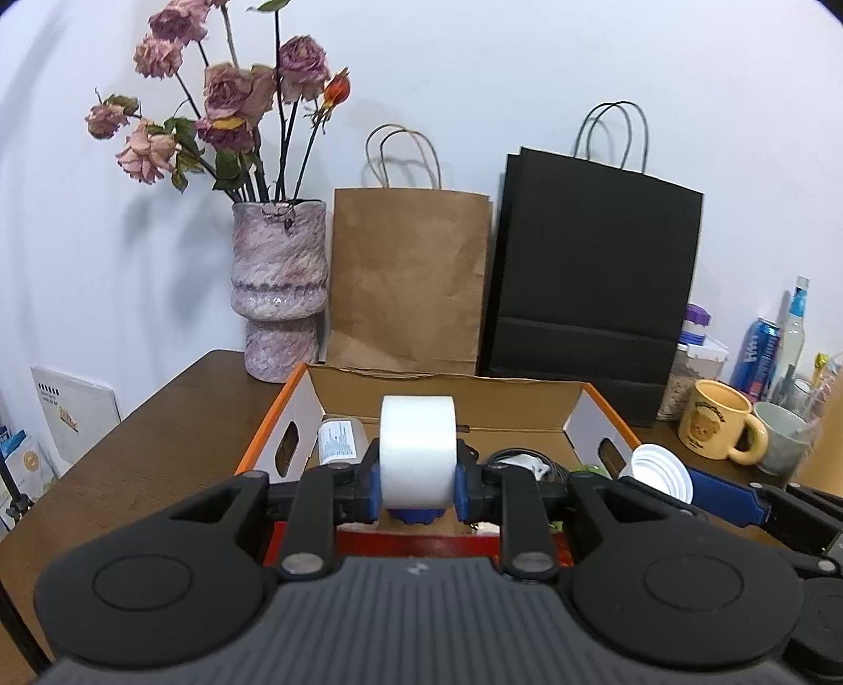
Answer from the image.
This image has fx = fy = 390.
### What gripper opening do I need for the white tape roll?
2.5 cm

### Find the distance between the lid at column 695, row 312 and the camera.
43.8 cm

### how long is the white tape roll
4.0 cm

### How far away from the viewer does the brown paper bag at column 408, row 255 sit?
48.6 cm

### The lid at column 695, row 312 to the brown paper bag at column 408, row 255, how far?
39.7 cm

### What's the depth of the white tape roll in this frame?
12.9 cm

